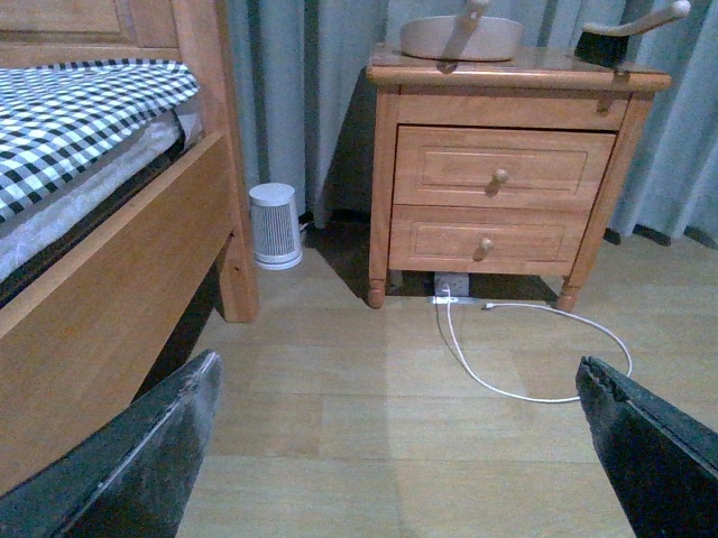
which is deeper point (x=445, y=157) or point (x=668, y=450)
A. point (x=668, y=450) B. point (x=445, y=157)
B
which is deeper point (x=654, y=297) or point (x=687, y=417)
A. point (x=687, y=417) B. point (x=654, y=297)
B
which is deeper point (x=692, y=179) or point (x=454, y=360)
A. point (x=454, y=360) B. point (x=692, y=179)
B
